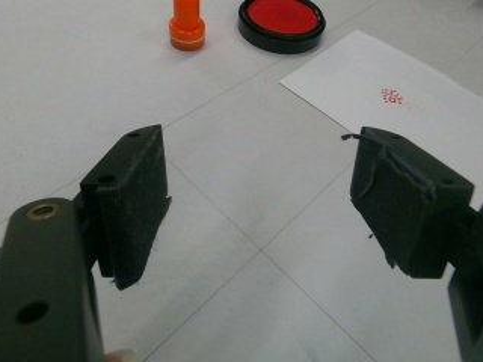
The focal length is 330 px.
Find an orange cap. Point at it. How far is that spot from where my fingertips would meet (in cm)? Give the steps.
Where the fingertips would meet: at (252, 166), depth: about 10.8 cm
Orange cap: at (186, 23), depth: about 22.5 cm
Forward = object depth - fingertip depth = 22.5 - 10.8 = 11.7 cm
Right of the fingertips: about -4.1 cm
Down from the fingertips: about -10.4 cm
Straight-line distance = sqrt(forward^2 + right^2 + down^2) = sqrt(11.7^2 + (-4.1)^2 + (-10.4)^2) = 16.2 cm
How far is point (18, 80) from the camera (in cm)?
20.3
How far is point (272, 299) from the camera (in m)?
0.145
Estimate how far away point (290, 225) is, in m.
0.167
